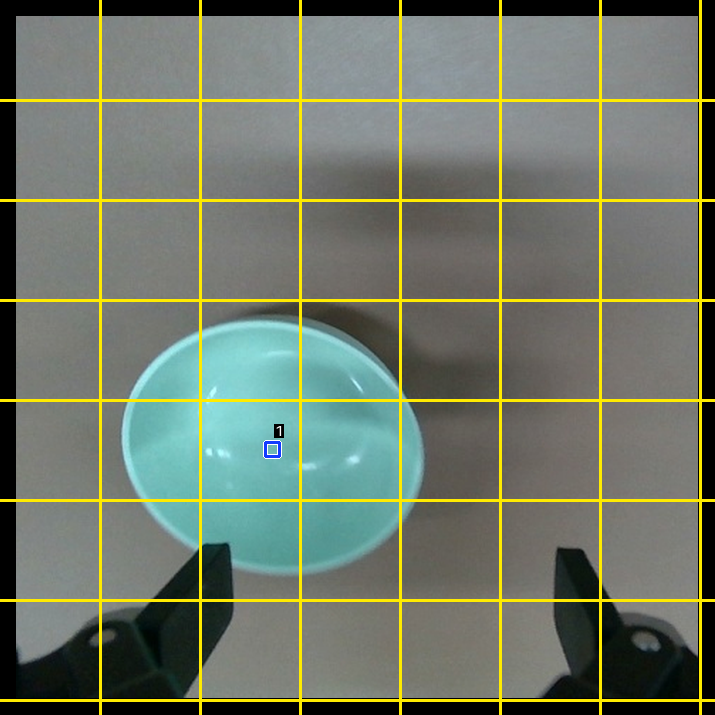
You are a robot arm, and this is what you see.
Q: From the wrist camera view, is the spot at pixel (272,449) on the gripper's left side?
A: yes
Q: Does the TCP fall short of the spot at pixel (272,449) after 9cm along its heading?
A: yes
